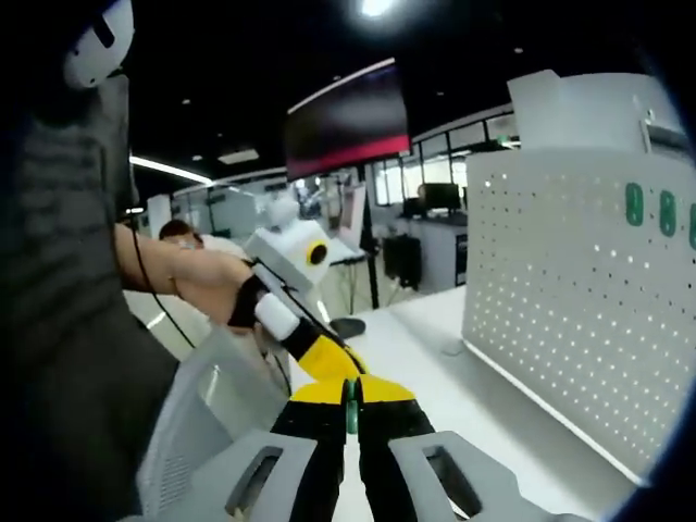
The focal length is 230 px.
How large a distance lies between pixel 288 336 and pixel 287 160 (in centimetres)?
96.3

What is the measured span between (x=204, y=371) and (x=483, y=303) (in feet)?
1.475

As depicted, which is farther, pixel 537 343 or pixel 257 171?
pixel 257 171

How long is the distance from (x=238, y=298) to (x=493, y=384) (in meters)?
0.406

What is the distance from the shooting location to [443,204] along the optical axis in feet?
9.285

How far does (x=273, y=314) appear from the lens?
157 millimetres

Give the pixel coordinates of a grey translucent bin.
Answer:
(207, 413)

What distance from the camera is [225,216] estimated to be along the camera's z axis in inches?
186.52

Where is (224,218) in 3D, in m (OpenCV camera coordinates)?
(-2.999, -1.200, 4.738)

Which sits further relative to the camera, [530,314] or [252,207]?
[252,207]

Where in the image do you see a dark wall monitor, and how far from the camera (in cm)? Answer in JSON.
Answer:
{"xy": [343, 114], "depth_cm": 66.3}

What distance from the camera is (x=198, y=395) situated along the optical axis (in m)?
0.197

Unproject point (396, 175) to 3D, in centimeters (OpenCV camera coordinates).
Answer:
(103.6, -220.1, 505.5)

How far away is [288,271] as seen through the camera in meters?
0.207

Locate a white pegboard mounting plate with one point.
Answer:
(566, 294)

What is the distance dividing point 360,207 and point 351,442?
708 mm

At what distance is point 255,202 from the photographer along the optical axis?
482.6 centimetres

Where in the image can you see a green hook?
[351,404]

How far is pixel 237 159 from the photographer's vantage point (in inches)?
169.09

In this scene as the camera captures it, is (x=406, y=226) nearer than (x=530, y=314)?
No

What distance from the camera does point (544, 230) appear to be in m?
0.224
